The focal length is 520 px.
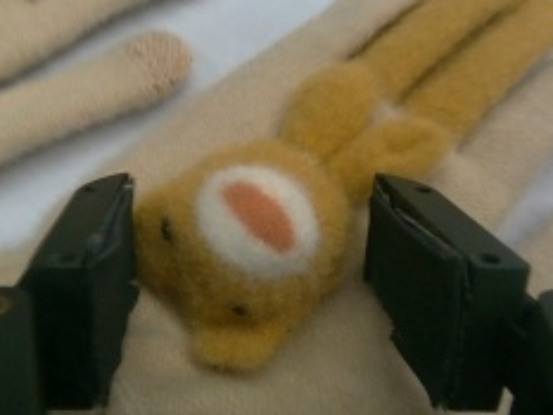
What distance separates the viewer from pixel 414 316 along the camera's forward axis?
0.09 metres

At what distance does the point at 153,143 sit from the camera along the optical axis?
0.428 ft

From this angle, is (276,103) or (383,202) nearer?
(383,202)

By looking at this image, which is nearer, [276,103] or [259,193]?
[259,193]

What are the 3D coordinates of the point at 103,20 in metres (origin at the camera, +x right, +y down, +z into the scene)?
(-0.052, -0.057, 0.148)

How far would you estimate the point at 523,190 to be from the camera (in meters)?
0.12

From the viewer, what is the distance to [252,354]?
9.2cm

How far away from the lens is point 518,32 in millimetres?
134

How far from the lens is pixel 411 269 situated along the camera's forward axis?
0.09 meters

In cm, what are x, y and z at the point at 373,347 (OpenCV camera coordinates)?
(1.7, 2.5, 9.8)

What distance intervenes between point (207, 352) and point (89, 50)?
0.10 meters

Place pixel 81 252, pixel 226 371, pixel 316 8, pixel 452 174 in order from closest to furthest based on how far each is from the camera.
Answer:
1. pixel 81 252
2. pixel 226 371
3. pixel 452 174
4. pixel 316 8

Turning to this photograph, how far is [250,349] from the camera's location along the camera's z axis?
9.2 centimetres

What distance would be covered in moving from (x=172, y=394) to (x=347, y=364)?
31mm

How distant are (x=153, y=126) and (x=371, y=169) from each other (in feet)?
0.20

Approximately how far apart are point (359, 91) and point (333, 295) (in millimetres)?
44

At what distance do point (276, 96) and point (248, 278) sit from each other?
49mm

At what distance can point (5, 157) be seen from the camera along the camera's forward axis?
0.13 m

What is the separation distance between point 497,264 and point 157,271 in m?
0.06

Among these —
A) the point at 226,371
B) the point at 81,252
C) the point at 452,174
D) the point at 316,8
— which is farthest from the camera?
the point at 316,8

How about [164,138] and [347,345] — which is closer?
[347,345]

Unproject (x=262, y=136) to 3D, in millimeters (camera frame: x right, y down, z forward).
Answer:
(-3, -16, 115)

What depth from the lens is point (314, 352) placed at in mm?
96
